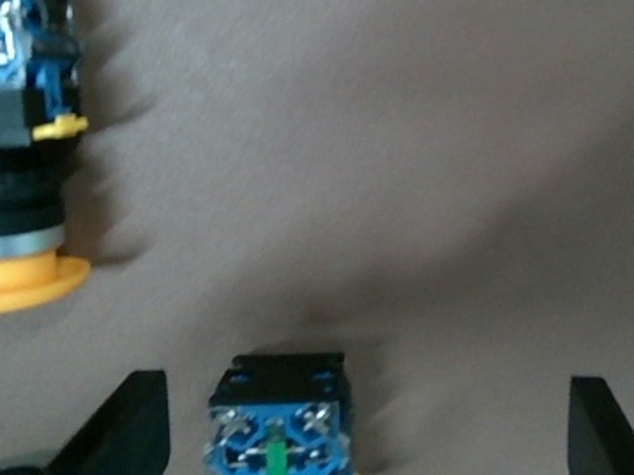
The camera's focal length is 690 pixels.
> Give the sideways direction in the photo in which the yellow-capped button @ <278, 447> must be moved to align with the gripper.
right
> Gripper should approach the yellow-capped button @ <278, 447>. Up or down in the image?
down
